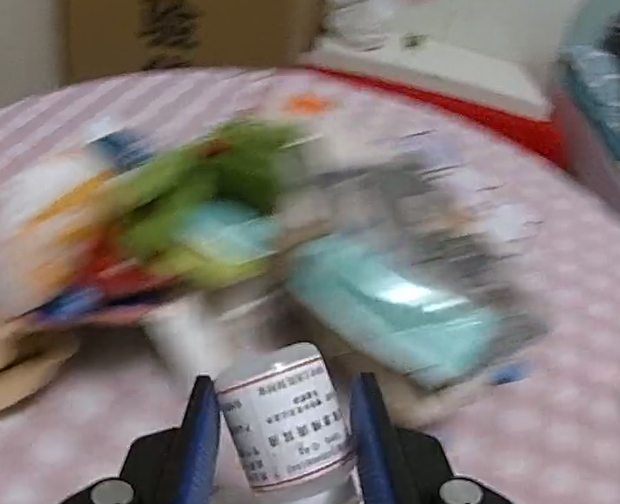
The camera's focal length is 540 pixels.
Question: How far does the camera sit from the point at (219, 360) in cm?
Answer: 19.8 centimeters

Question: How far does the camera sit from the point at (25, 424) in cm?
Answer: 18.0 centimeters

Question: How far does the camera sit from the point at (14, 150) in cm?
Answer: 30.1 centimeters

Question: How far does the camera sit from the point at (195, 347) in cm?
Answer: 19.3 centimeters

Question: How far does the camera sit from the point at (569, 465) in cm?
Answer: 20.9 centimeters

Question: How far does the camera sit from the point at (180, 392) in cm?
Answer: 20.7 centimeters

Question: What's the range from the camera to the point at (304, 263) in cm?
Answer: 20.0 centimeters

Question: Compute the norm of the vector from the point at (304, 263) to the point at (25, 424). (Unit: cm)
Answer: 12.6 centimeters

